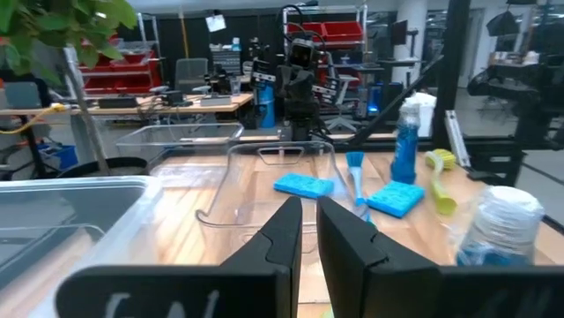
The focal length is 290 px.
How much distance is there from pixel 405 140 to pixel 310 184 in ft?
0.66

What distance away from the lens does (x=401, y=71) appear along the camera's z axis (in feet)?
12.94

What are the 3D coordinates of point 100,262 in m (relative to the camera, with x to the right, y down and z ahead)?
(-0.098, 0.054, 0.151)

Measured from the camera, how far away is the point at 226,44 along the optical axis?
4.61 meters

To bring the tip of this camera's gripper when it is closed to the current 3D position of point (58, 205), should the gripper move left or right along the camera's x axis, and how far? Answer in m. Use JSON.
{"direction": "left", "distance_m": 0.210}

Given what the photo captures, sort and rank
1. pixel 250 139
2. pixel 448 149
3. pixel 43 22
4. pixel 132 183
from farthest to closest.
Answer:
1. pixel 250 139
2. pixel 448 149
3. pixel 43 22
4. pixel 132 183

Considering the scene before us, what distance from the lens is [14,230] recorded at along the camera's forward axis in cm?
25.4

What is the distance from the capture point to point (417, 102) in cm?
52.8

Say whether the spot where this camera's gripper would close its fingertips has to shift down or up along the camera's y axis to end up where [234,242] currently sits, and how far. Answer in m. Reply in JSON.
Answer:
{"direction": "down", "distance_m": 0.095}

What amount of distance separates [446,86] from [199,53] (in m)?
4.60

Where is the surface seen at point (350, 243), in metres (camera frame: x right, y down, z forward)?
(0.016, 0.020, 0.069)

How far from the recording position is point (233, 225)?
44.3 centimetres

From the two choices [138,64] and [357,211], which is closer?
[357,211]

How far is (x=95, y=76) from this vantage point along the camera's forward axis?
4.47 meters

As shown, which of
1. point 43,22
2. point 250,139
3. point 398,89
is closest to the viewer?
point 43,22

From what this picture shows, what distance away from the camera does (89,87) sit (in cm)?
453.2

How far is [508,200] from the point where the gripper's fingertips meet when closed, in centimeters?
20.8

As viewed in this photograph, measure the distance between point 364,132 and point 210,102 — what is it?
1.48m

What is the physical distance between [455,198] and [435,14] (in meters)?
4.64

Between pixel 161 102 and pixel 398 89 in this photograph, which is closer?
pixel 161 102

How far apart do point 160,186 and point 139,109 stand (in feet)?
6.50

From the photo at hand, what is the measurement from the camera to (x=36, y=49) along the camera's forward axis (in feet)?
1.02

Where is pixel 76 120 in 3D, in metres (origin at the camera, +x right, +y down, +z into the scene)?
(-1.810, -0.357, 2.455)

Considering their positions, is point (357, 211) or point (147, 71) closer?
point (357, 211)

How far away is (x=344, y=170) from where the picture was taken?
25.25 inches

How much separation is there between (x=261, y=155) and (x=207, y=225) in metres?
0.33

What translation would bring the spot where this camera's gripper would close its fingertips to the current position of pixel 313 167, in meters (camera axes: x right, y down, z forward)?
(0.057, -0.006, 0.558)
